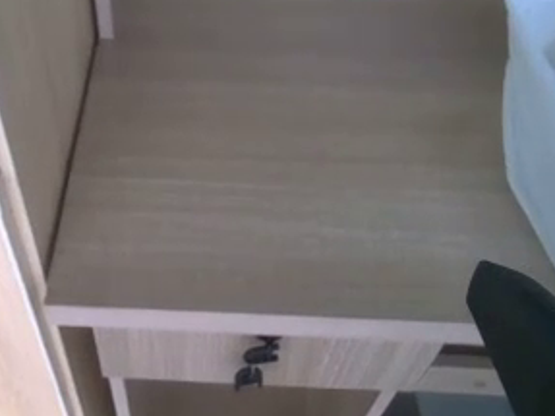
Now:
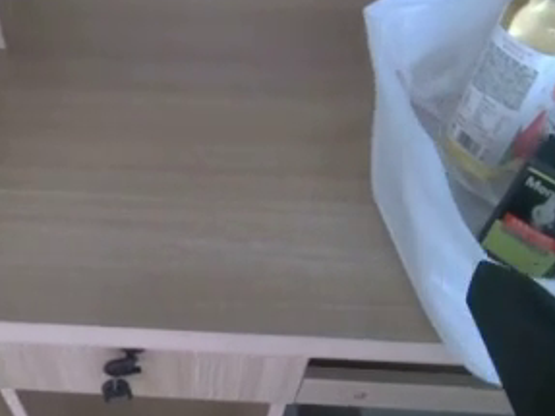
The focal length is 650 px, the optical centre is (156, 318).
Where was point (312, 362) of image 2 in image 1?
[444, 349]
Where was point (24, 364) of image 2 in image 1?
[151, 352]
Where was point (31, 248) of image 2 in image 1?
[171, 237]
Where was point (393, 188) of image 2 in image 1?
[544, 176]
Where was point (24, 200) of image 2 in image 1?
[155, 189]
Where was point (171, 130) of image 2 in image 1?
[291, 120]
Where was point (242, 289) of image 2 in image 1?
[386, 277]
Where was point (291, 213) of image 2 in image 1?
[423, 202]
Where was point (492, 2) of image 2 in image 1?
out of view
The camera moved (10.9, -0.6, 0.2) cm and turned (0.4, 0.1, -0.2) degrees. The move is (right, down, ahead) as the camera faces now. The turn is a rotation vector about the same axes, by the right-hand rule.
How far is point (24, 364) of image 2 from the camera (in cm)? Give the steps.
Same point in image 1: (151, 352)
Lens distortion: small
Without the rotation = (151, 352) rotated by (-0.4, -0.1, 0.2) degrees = (150, 357)
Parallax in x = 150 - 24 = 126 px
Pixels from centre = 150 - 156 = -6 px
Depth = (focal length × move right - pixels from centre × move ahead) / parallax = (650 × 10.9 - (-6) × 0.2) / 126 = (7085 - (-1.2)) / 126 = 7086.2 / 126 = 56.2 cm
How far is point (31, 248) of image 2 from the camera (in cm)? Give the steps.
Same point in image 1: (171, 237)
Lens distortion: small
Without the rotation = (171, 237) rotated by (-0.4, -0.1, 0.2) degrees = (170, 242)
Parallax in x = 170 - 31 = 139 px
Pixels from centre = 170 - 156 = 14 px
Depth = (focal length × move right - pixels from centre × move ahead) / parallax = (650 × 10.9 - 14 × 0.2) / 139 = (7085 - 2.8) / 139 = 7082.2 / 139 = 51.0 cm
